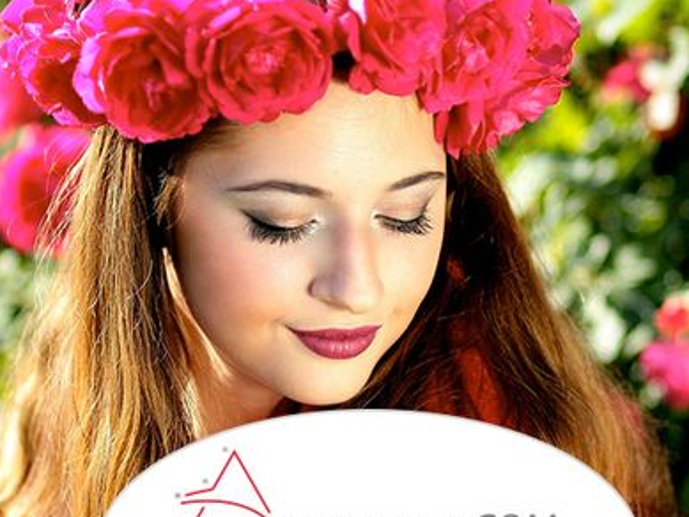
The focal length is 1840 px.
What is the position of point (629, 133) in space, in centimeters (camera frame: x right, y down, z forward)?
(39, -17, 249)

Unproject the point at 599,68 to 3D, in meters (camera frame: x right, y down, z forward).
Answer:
(0.37, -0.27, 2.65)

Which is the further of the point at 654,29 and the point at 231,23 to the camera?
the point at 654,29

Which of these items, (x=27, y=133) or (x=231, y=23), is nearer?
(x=231, y=23)

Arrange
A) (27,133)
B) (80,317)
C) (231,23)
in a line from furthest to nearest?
(27,133) → (80,317) → (231,23)

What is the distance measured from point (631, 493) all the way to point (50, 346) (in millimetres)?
578

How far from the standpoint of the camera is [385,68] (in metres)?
1.37

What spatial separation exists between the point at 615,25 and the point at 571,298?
0.36m

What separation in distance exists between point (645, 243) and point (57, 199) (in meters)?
0.97

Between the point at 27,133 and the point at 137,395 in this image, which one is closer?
the point at 137,395

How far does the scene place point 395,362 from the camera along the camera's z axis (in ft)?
5.29

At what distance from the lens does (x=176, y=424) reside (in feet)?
5.10

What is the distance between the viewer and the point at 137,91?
54.4 inches

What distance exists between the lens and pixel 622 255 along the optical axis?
240cm

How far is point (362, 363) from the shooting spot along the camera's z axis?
1.48m

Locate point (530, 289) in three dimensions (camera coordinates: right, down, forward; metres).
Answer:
(0.17, 0.03, 1.67)

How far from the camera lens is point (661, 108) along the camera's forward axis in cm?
235

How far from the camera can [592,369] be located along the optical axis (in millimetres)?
1750

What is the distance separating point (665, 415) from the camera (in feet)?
7.60

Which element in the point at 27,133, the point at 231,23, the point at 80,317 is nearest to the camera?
the point at 231,23

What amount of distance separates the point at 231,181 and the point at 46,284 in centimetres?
58

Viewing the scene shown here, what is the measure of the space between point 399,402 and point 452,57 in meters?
0.35

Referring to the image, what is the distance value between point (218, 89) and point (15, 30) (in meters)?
0.24
